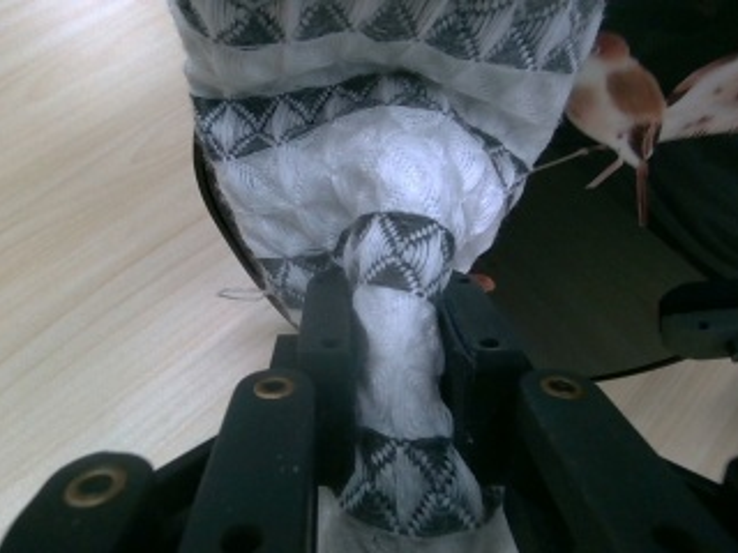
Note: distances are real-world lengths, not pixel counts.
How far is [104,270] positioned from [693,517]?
249mm

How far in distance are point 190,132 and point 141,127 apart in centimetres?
2.6

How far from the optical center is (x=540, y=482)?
0.223ft

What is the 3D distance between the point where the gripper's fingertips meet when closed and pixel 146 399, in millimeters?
156

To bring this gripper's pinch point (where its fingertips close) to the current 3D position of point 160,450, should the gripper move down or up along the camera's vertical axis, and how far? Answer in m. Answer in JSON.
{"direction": "down", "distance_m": 0.069}

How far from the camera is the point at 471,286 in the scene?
9.6 cm

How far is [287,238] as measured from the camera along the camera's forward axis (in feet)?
0.346

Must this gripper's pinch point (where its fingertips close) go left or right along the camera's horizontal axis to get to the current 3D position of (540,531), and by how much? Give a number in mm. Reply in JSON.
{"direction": "right", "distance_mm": 20}

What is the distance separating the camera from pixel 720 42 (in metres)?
0.102

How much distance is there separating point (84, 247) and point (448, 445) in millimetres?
225

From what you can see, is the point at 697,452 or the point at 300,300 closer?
the point at 300,300

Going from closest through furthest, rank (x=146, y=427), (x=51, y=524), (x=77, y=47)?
(x=51, y=524)
(x=146, y=427)
(x=77, y=47)

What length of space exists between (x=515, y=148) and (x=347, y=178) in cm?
3.6

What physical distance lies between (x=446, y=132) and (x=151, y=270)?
0.633ft

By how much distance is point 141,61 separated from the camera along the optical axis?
11.26 inches

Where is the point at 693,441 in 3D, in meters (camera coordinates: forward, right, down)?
(0.264, 0.165, 0.084)

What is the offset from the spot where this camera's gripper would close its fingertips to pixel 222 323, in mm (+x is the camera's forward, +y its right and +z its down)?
(126, -74, 15)

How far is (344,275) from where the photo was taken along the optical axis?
97 millimetres

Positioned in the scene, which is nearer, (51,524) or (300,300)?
(51,524)

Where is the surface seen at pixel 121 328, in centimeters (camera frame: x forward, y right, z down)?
(23.0, -11.8, 2.5)

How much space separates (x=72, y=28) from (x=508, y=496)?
338mm

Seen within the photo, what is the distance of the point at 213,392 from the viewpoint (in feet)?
0.746

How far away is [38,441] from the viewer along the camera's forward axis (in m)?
0.206

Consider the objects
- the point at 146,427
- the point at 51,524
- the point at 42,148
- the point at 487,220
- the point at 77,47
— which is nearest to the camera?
the point at 51,524

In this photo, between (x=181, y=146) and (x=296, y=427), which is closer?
(x=296, y=427)

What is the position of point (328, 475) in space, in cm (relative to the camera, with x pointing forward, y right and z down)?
(7.8, -0.6, 3.1)

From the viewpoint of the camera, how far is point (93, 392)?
0.713ft
